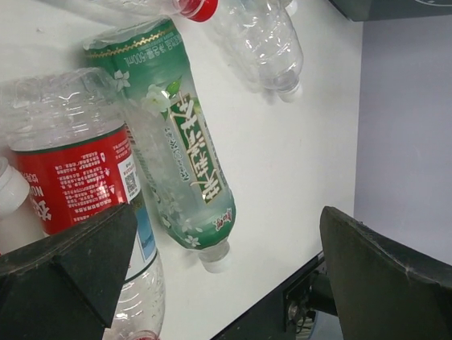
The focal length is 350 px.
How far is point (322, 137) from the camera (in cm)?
61.4
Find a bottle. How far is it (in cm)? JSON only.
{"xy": [138, 52], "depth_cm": 21.1}
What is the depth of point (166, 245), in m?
0.322
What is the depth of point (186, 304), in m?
0.353
